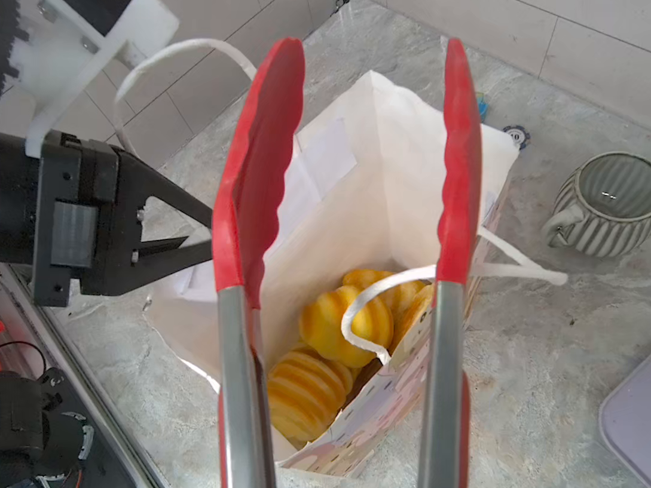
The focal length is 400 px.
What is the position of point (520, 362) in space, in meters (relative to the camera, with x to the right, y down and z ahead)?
(0.213, 0.123, 0.417)

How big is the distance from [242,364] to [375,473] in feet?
1.23

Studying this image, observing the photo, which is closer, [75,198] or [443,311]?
[443,311]

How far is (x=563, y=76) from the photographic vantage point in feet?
1.96

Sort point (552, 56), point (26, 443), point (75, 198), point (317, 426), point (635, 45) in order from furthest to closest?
point (552, 56), point (635, 45), point (26, 443), point (317, 426), point (75, 198)

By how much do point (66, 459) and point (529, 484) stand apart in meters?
0.49

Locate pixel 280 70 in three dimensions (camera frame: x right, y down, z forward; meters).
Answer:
(-0.014, -0.048, 0.128)

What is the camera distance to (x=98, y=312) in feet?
1.83

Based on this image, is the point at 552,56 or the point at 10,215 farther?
the point at 552,56

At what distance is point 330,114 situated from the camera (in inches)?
10.90

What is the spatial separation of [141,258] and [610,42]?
0.60 m

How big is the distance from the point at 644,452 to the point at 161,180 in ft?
1.53

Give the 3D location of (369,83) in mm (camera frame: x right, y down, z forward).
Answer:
(30, -97, 280)

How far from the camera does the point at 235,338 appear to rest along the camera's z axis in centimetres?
8.7

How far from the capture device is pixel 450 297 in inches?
3.42

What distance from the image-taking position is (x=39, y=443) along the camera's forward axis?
0.38 metres

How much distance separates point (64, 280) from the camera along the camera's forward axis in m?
0.18

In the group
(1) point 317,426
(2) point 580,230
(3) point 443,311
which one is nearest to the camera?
(3) point 443,311

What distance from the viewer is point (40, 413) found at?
40.3 cm

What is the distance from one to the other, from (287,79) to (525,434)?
40.4 centimetres

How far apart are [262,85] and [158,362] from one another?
18.36 inches

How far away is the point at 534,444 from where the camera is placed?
1.239 feet

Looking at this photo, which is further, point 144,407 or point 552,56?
point 552,56
